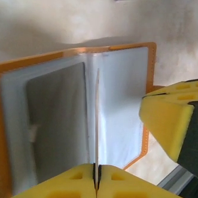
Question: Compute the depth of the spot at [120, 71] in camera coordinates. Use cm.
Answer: Relative to the camera, the spot at [120, 71] sits at a depth of 16.3 centimeters.

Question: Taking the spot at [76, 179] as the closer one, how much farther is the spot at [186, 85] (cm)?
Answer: The spot at [186, 85] is more remote from the camera than the spot at [76, 179] by 8.4 centimeters.

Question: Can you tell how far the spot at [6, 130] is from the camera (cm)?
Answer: The distance between the lens and the spot at [6, 130] is 10.7 centimeters.

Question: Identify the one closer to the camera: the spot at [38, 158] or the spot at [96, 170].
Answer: Of the spot at [38, 158] and the spot at [96, 170], nearest the camera position is the spot at [96, 170].

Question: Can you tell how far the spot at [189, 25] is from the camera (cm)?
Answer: Along the camera's viewing axis, the spot at [189, 25] is 26.4 centimeters out.

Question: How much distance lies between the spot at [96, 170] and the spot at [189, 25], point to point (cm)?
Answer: The real-world distance between the spot at [96, 170] and the spot at [189, 25] is approximately 23.5 centimeters.

